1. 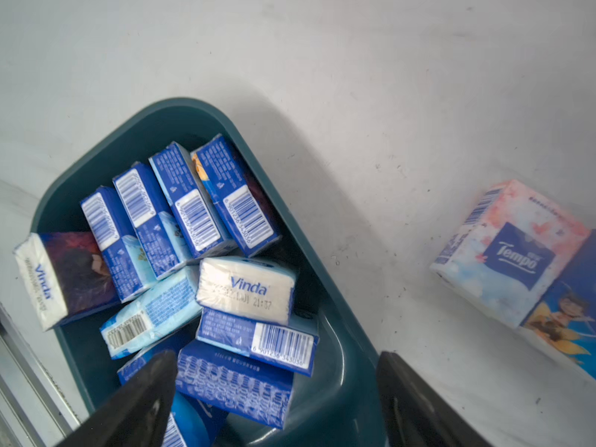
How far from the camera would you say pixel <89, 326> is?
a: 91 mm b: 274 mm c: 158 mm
c
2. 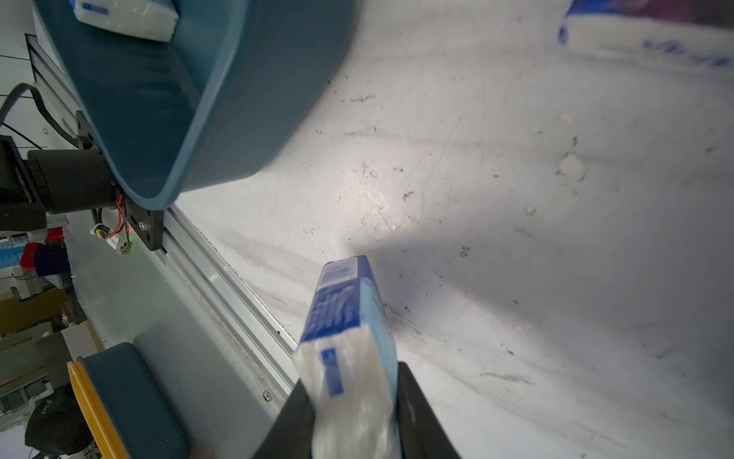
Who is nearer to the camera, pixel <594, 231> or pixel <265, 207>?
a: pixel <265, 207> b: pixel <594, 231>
b
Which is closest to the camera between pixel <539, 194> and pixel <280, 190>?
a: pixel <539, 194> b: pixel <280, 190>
a
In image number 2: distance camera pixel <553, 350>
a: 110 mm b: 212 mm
a
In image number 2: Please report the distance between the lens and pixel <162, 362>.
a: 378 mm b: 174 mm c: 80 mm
a
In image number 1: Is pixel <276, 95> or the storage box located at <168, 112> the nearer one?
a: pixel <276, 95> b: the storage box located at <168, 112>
b
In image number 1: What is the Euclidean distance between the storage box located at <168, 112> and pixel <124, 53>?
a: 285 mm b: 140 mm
b
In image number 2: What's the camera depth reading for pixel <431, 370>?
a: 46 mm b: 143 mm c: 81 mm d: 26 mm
b
